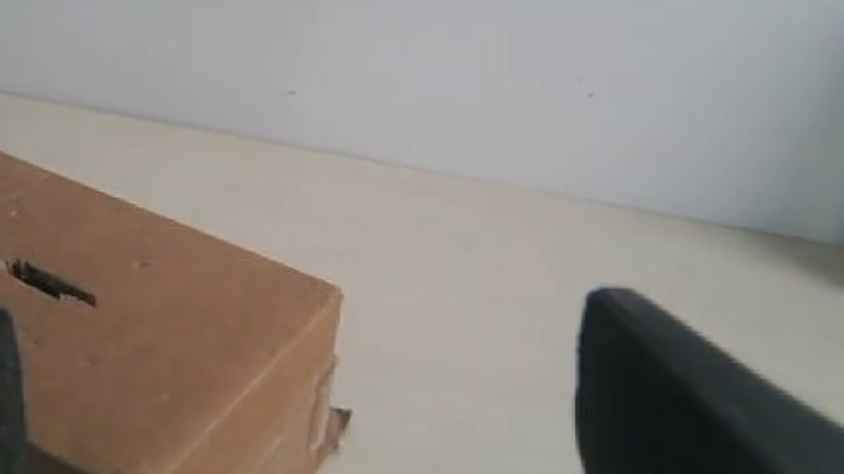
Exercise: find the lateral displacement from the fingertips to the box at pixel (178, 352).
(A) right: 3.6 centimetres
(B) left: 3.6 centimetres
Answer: (B) left: 3.6 centimetres
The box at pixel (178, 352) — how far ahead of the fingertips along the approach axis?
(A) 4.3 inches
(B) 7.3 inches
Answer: (B) 7.3 inches
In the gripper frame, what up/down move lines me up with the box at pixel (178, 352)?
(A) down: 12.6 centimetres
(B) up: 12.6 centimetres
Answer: (A) down: 12.6 centimetres
